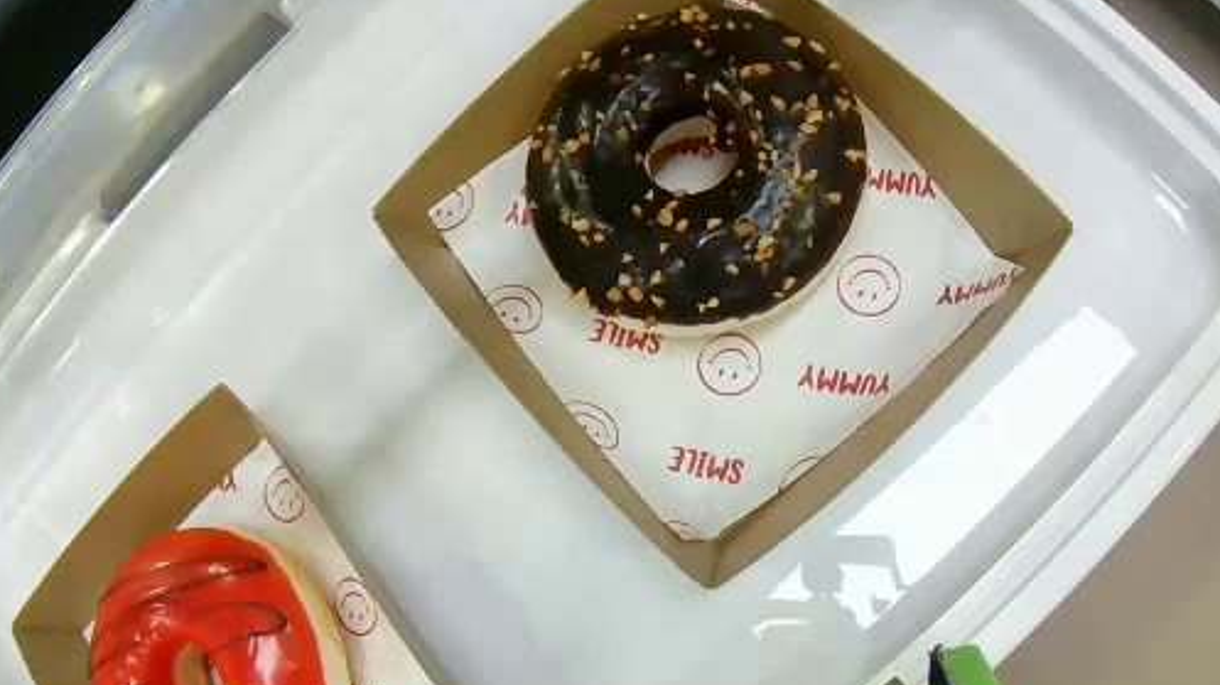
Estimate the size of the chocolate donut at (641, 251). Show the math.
Real span ≈ 9.0 cm
Edges: (530, 208), (863, 124)
Span in the image = √((863 − 530)² + (208 − 124)²) = 343 px
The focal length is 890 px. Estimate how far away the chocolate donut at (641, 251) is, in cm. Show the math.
Distance from the camera = focal length × real span / span in the image = 890 × 9.0 / 343 = 23.4 cm
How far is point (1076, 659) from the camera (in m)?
0.217
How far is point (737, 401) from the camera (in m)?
0.238
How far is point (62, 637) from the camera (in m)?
0.266
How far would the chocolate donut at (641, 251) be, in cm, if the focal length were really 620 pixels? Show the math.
Distance from the camera = focal length × real span / span in the image = 620 × 9.0 / 343 = 16.3 cm
